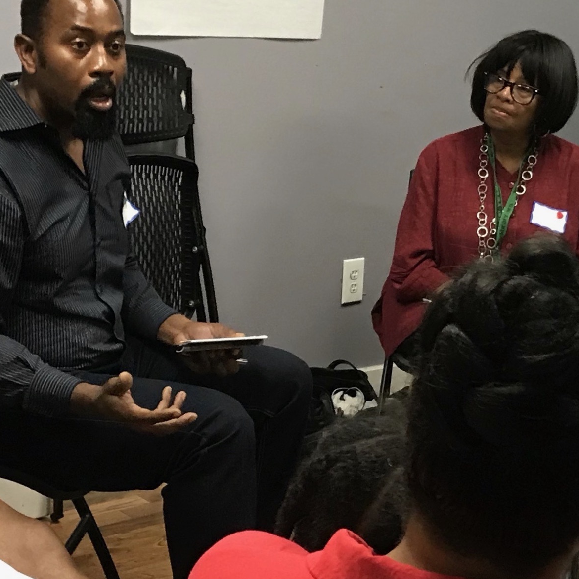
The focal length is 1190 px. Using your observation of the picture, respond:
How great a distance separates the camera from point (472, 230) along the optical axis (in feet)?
10.4

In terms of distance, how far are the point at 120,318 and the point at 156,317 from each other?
78 mm

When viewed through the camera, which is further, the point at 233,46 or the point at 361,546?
the point at 233,46

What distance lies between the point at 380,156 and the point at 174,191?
0.94m

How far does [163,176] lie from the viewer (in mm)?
3081

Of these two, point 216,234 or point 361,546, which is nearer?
point 361,546

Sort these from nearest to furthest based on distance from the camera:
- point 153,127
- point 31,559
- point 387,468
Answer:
point 387,468, point 31,559, point 153,127

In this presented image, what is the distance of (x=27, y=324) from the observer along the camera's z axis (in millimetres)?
2345

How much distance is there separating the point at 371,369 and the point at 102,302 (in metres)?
1.68

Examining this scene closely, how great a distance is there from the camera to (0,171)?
227cm

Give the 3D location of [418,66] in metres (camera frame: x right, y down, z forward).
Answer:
(0.40, -0.70, 3.84)

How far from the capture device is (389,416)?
114 cm

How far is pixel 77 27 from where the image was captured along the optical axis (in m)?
2.43

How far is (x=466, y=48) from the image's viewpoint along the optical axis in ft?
12.9

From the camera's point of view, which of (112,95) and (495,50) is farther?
(495,50)

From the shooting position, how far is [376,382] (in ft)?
13.0

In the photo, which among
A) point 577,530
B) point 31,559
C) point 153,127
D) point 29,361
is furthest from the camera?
point 153,127

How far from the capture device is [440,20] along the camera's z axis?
386 cm

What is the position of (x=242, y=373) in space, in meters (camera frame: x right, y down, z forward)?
(-0.10, 0.18, 2.60)

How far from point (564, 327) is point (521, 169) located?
2.44 m

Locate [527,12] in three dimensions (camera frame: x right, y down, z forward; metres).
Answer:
(0.79, -0.92, 4.08)

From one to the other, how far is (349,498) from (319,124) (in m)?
2.53

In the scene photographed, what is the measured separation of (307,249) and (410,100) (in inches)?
23.3
